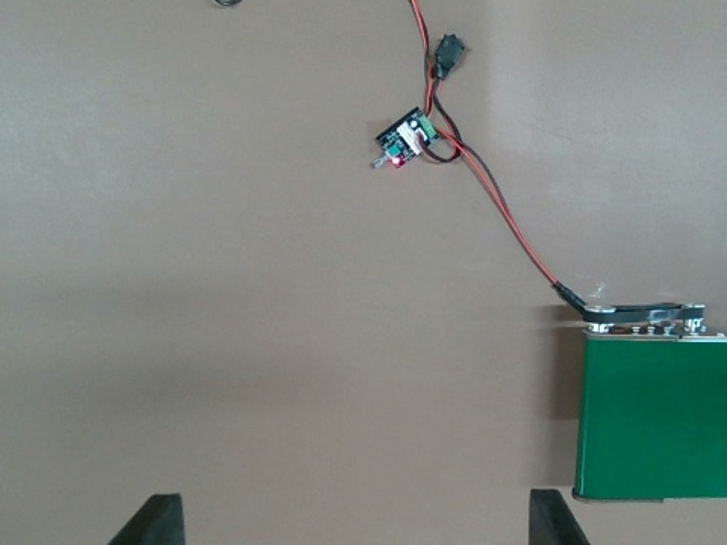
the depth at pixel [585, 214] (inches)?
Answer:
21.9
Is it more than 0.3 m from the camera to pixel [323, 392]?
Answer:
yes
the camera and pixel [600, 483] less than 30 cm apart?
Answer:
no
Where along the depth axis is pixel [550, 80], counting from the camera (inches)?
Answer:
21.4
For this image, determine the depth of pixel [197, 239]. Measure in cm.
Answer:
56.9
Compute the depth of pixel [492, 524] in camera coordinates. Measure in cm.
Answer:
59.7
